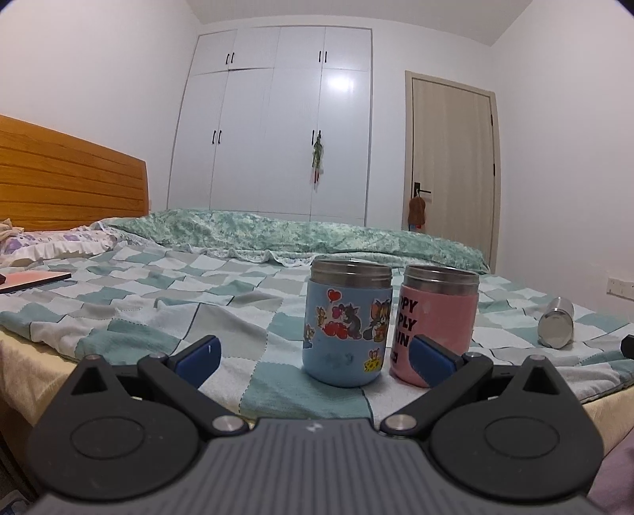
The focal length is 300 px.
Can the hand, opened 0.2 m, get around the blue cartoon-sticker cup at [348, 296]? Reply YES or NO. YES
